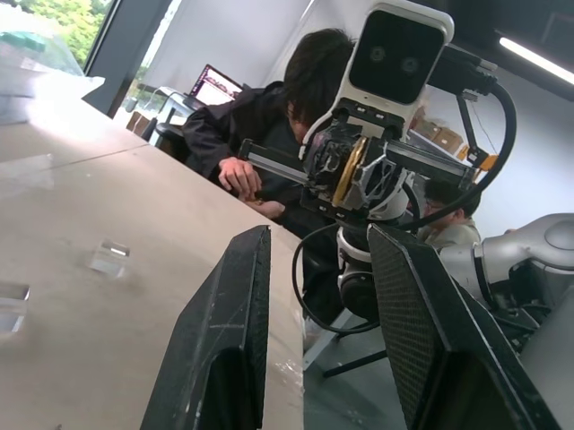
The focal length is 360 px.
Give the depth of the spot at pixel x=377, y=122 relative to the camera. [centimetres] Along the camera's viewing axis, the spot at pixel x=377, y=122 is 18.8 cm out.
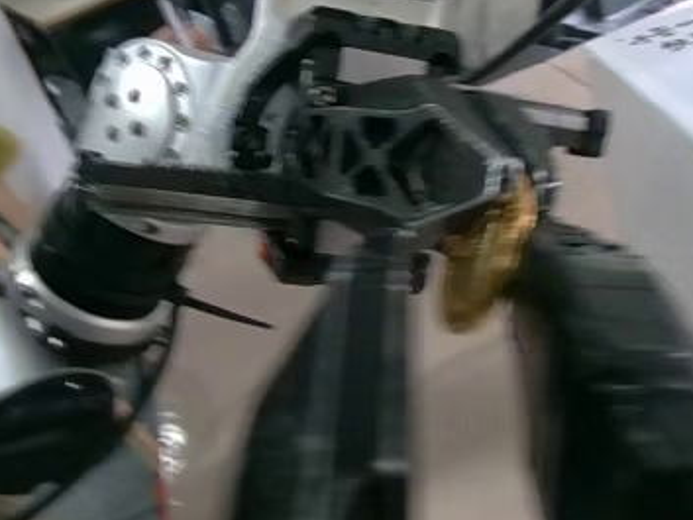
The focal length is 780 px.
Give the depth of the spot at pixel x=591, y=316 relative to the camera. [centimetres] Along the camera's viewing axis, the spot at pixel x=591, y=316 is 7.8 cm out.
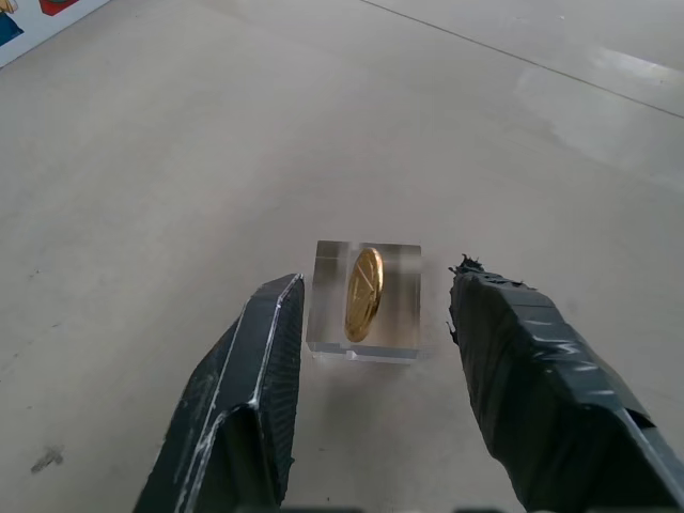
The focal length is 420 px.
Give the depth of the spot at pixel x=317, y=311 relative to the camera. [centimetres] Along the camera's viewing axis, the spot at pixel x=317, y=311 is 12.6 cm out.
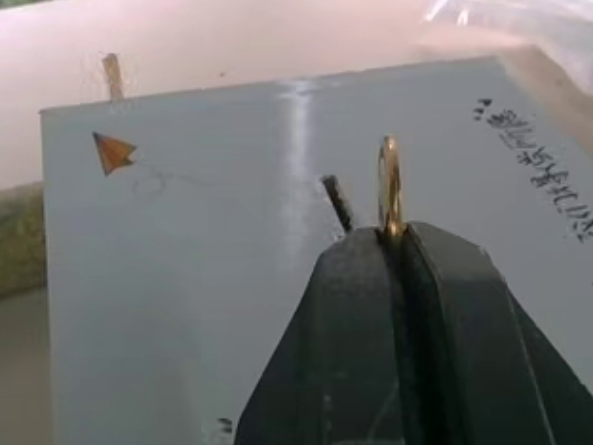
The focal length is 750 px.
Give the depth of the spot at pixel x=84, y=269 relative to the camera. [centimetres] Along the camera's viewing axis, the spot at pixel x=84, y=269 is 14.7 cm out.
